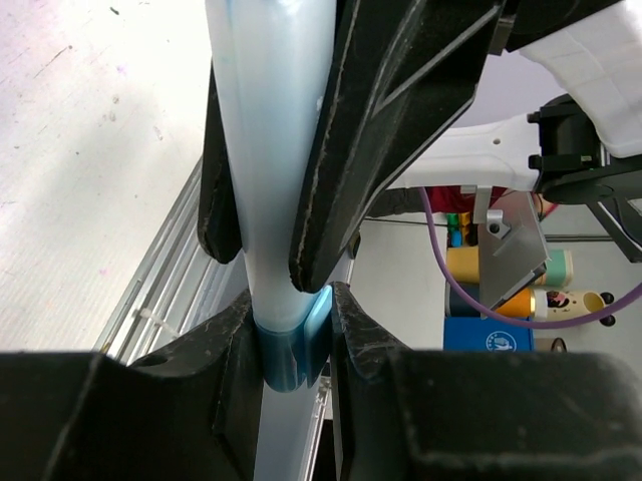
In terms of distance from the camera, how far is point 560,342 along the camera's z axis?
2158 mm

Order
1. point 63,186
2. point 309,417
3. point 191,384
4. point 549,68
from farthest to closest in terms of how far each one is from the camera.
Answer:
point 309,417 > point 63,186 > point 549,68 > point 191,384

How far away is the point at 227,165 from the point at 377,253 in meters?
2.66

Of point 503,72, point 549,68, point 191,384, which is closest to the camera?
point 191,384

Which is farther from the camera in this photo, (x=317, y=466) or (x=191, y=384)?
(x=317, y=466)

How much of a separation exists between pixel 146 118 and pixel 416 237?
2.47 meters

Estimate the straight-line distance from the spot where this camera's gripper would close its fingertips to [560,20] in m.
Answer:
0.16

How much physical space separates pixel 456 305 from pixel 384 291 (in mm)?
450

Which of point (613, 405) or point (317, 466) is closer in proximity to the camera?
point (613, 405)

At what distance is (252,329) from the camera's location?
0.11 metres

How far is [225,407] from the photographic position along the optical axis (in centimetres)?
7.6

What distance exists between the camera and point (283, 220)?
76 mm

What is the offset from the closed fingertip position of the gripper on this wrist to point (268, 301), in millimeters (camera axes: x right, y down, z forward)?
(-5, -3, -55)

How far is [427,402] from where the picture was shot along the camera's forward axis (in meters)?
0.03

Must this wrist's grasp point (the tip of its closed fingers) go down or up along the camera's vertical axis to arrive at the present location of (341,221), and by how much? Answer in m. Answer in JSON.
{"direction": "up", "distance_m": 0.021}

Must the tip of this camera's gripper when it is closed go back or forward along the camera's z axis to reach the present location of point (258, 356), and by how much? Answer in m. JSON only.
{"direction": "back", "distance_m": 0.034}

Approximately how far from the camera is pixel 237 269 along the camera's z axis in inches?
20.09

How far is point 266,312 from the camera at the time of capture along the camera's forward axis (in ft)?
0.32

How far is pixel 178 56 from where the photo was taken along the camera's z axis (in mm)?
397

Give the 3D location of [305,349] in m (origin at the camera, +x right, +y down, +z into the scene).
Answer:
(-0.002, 0.030, 0.114)

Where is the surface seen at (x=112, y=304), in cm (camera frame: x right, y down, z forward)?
(-16.8, 5.0, 32.7)

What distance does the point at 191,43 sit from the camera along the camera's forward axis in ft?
1.36

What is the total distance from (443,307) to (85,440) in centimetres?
250.0

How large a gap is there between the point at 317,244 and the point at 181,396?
0.03 meters

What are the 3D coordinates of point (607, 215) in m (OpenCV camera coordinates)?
(0.490, -0.047, 0.649)

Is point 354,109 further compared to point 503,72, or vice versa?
point 503,72

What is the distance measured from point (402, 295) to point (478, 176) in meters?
2.17
